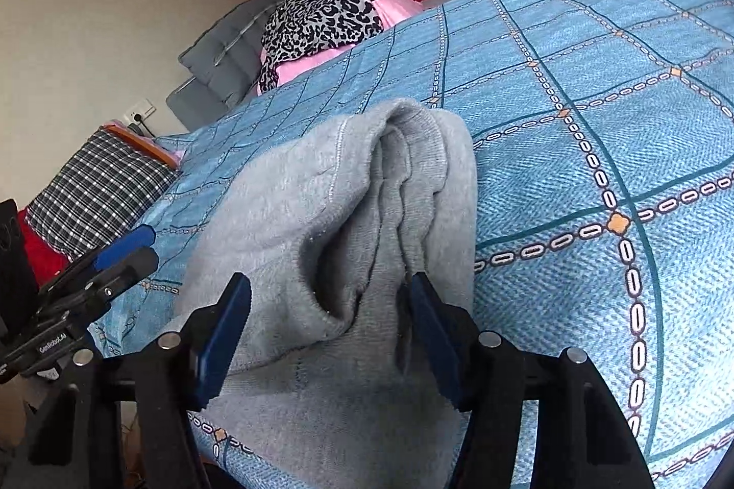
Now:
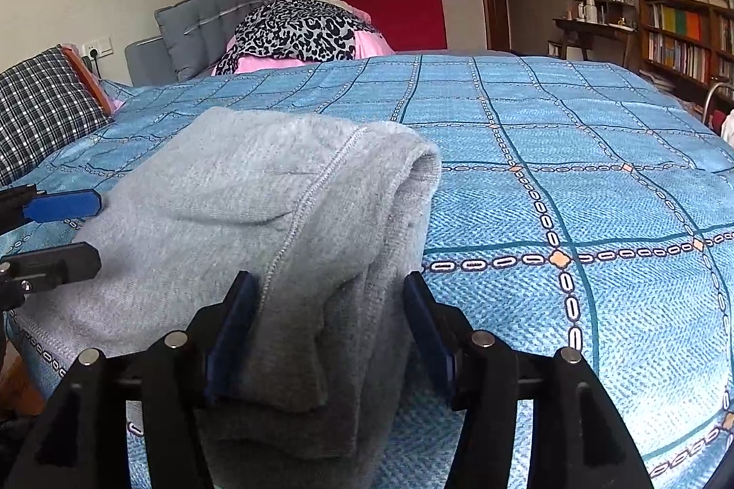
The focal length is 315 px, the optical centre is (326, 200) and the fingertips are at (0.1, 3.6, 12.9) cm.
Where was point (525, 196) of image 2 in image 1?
[576, 151]
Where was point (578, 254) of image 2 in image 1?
[637, 212]
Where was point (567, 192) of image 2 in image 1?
[619, 129]
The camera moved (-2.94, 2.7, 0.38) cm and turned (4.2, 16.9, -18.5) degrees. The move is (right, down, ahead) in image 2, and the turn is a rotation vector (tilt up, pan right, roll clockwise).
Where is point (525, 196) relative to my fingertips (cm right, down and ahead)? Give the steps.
Match in image 1: (576, 151)
Lens distortion: too large to triangulate
Estimated depth: about 18.1 cm
Right of the camera: about 13.4 cm
Down from the camera: about -0.2 cm
Offset = (right, down, depth) - fingertips = (13.4, -0.2, 18.1) - (0.1, 3.6, 12.9) = (13.3, -3.8, 5.2) cm
Between the fingers? no
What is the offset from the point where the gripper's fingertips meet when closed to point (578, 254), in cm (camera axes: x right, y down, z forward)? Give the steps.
Match in image 1: (637, 212)
Lens distortion: too large to triangulate
Estimated depth: about 12.8 cm
Right of the camera: about 13.6 cm
Down from the camera: about 3.0 cm
Offset = (right, down, depth) - fingertips = (13.6, 3.0, 12.8) - (0.1, 3.6, 12.9) = (13.5, -0.6, -0.1) cm
Between the fingers? no
